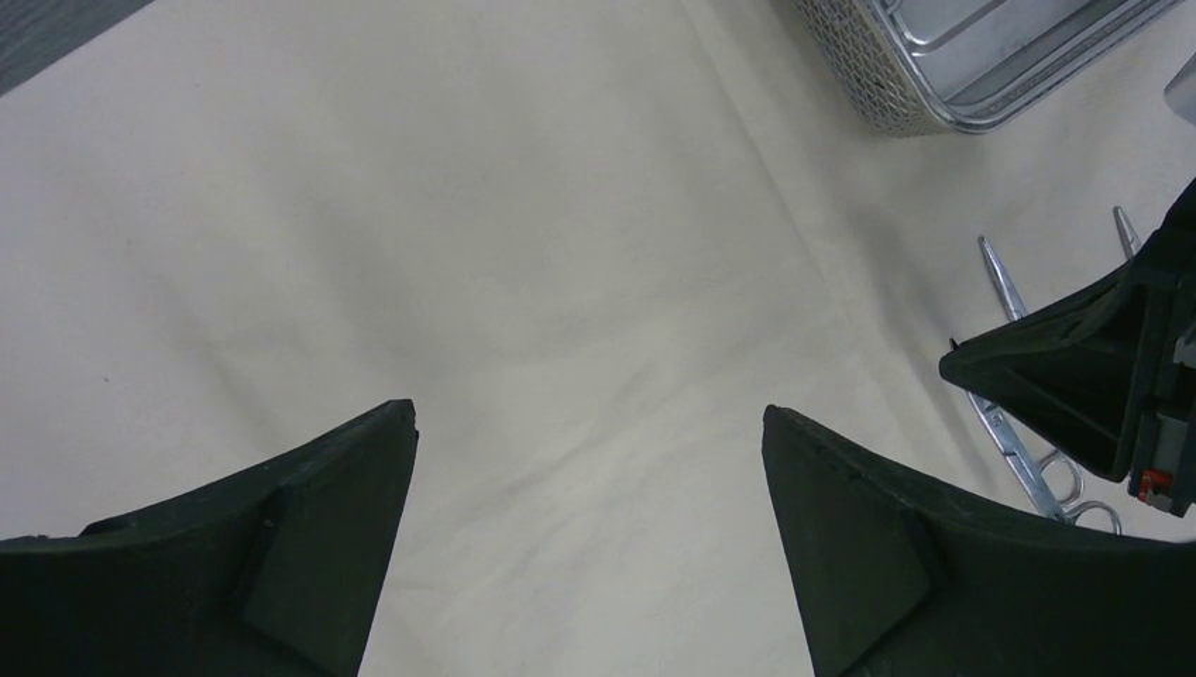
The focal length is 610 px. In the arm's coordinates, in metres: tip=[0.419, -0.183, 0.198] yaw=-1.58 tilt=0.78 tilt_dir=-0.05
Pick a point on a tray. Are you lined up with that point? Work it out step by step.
Tray: pixel (944, 64)
Going straight down, the gripper lands at: (576, 345)
Gap right in the picture ≈ 0.188 m
Gap up in the picture ≈ 0.146 m
Picture right, in the arm's axes = (cos(yaw), sin(yaw)) = (cos(-1.58), sin(-1.58)) = (-0.009, -1.000)
Picture up, in the arm's axes = (-sin(yaw), cos(yaw)) = (1.000, -0.009)
Move = gap right × picture right + gap up × picture up = 0.188 × (-0.009, -1.000) + 0.146 × (1.000, -0.009) = (0.144, -0.189) m
New position = tip + move = (0.419, -0.183) + (0.144, -0.189) = (0.563, -0.372) m
Distance to move = √(0.144² + (-0.189)²) = 0.238 m
Lined up (within 0.02 m)? 0.238 ≥ 0.02, so no
